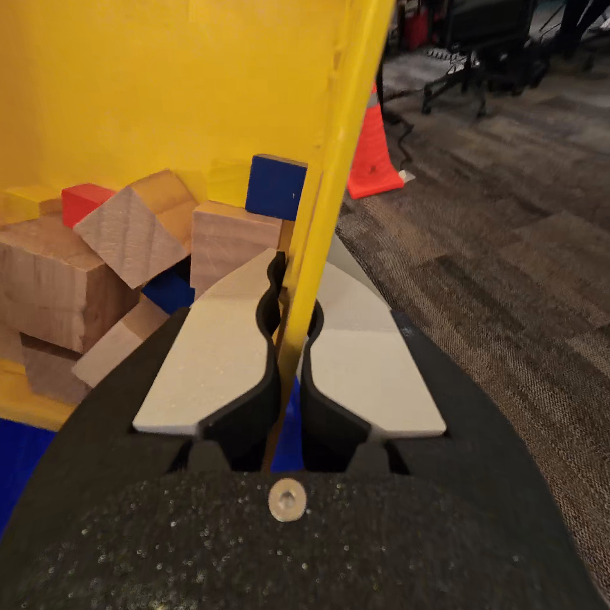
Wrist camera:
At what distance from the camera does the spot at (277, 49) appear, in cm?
13.5
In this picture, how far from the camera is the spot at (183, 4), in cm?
12.9
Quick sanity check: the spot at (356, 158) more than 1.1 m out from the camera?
yes
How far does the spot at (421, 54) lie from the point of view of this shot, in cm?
341.0
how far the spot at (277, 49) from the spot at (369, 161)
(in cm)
167.5
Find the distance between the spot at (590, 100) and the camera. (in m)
1.960
